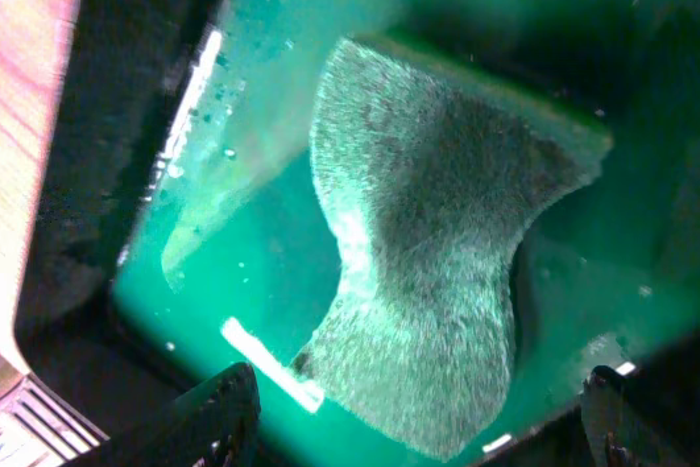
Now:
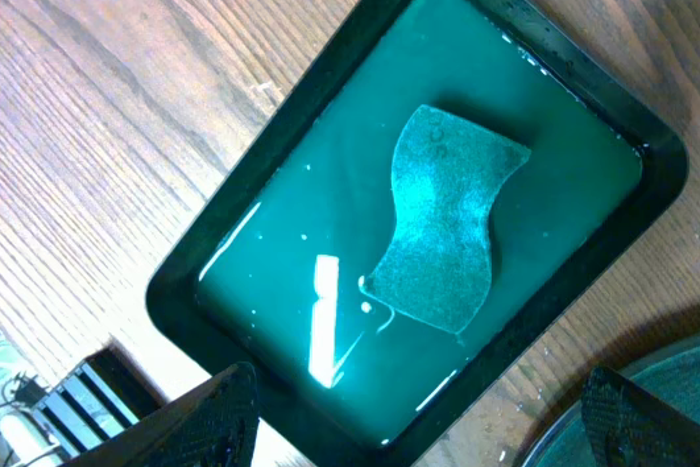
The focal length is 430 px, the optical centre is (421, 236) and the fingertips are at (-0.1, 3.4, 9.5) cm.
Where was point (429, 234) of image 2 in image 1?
[384, 308]
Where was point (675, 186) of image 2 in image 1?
out of view
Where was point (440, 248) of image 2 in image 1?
[407, 335]
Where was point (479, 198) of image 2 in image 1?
[483, 243]
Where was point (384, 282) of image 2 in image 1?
[323, 365]
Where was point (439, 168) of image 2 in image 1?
[388, 189]
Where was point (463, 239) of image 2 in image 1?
[455, 312]
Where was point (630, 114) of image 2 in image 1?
out of view
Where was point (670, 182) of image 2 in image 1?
out of view
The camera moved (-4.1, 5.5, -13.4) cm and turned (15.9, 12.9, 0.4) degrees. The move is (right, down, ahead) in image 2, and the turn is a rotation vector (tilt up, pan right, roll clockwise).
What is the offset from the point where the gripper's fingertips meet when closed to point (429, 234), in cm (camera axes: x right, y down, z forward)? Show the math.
Same point in image 1: (384, 308)
Lens distortion: small
Without the rotation = (384, 308) rotated by (-15.9, -12.9, -0.4) degrees = (275, 449)
Disparity in y = 449 - 234 = 215 px
Pixels from centre = 449 - 236 = 213 px
Depth = (focal length × move down - pixels from centre × move ahead) / disparity = (430 × 5.5 - 213 × (-13.4)) / 215 = (2365 - (-2854.2)) / 215 = 5219.2 / 215 = 24.3 cm
Right of the camera = (x - centre x) × depth / focal length = (429 - 421) × 24.3 / 430 = 0.5 cm
Down from the camera = (y - centre y) × depth / focal length = (234 - 236) × 24.3 / 430 = -0.1 cm
From the fingertips = (right, down, depth) - fingertips = (0.5, -0.1, 24.3) - (-0.1, 3.4, 9.5) = (0.6, -3.5, 14.8) cm
If I closed now, would that point be between the fingertips? no
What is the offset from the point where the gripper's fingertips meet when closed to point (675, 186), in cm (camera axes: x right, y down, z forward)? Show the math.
Same point in image 1: out of view, so can't triangulate
Estimated depth ≈ 21.8 cm
Right of the camera = (x - centre x) × depth / focal length = (675 - 421) × 21.8 / 430 = 12.9 cm
Down from the camera = (y - centre y) × depth / focal length = (186 - 236) × 21.8 / 430 = -2.5 cm
From the fingertips = (right, down, depth) - fingertips = (12.9, -2.5, 21.8) - (-0.1, 3.4, 9.5) = (13.0, -5.9, 12.3) cm
If I closed now, would that point be between the fingertips? no
